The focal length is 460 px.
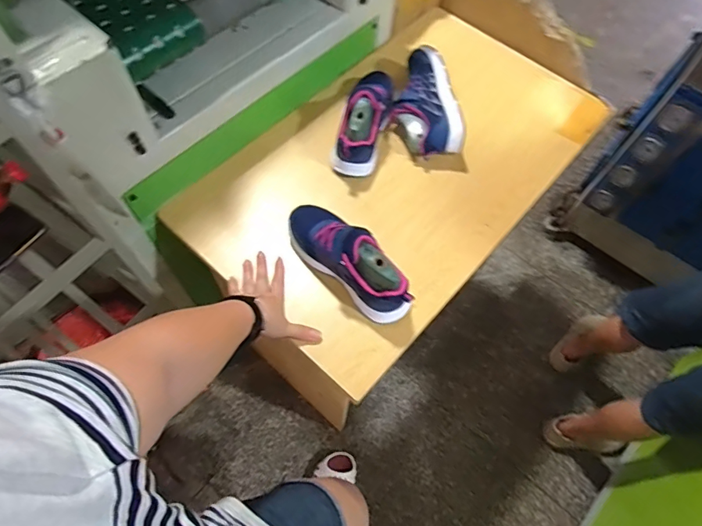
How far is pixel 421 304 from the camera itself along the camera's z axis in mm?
730

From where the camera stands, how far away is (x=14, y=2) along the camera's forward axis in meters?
0.565

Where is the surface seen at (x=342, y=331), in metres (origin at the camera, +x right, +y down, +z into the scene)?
(-0.013, 0.105, 0.704)

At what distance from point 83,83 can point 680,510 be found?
1.302 metres

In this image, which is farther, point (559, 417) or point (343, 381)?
point (559, 417)

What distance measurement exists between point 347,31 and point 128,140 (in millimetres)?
481

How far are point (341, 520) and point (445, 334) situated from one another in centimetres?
87.6

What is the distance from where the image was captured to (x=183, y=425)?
1.329 m

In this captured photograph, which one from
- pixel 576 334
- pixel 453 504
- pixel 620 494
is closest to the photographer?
pixel 620 494

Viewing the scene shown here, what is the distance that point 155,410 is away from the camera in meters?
0.387

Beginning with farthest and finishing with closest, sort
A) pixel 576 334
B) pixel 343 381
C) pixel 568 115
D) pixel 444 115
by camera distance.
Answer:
pixel 576 334
pixel 568 115
pixel 444 115
pixel 343 381

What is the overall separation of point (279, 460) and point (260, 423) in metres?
0.118

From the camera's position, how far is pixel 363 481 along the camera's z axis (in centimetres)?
130.1

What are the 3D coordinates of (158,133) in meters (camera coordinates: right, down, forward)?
(-0.289, -0.195, 0.687)

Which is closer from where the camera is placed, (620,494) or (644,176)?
(620,494)

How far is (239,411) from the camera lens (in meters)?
1.362

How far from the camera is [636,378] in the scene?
1.460 m

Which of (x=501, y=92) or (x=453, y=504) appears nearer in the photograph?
(x=501, y=92)

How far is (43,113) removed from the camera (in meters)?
0.521

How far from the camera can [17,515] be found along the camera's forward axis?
7.37 inches

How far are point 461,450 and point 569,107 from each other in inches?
37.57

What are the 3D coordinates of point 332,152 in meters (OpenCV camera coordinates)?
(-0.035, -0.205, 0.851)

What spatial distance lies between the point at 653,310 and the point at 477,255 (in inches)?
20.09
